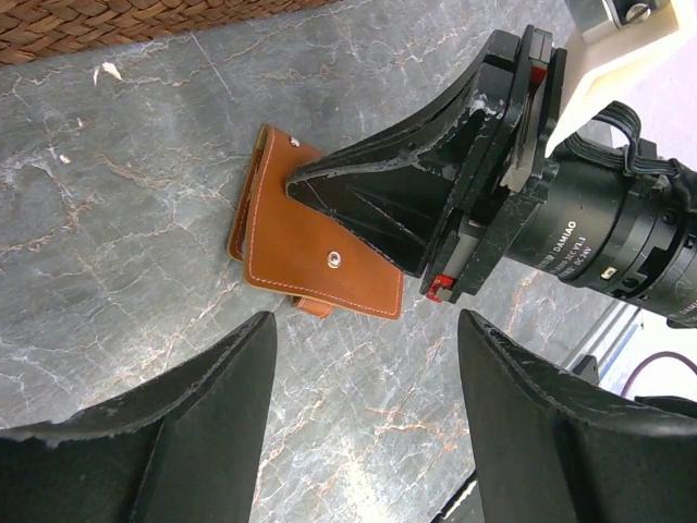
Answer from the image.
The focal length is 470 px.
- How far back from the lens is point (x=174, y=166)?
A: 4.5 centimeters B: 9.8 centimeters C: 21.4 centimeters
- C
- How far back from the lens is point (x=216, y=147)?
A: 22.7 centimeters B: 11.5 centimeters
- A
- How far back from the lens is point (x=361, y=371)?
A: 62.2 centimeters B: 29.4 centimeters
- B
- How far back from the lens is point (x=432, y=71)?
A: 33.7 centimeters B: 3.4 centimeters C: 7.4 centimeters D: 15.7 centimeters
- A
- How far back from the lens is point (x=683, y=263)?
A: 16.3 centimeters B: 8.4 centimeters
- A
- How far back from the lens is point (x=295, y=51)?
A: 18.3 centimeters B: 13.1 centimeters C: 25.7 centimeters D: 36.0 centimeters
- C
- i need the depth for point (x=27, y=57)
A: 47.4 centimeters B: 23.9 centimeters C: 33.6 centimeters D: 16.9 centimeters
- D
